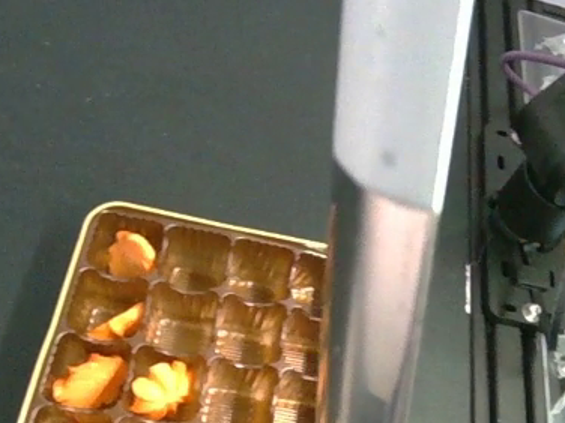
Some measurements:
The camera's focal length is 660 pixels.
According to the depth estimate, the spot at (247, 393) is 40.8 cm from the camera.
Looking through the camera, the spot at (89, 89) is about 54.2 cm away.
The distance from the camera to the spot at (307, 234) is 50.2 cm.
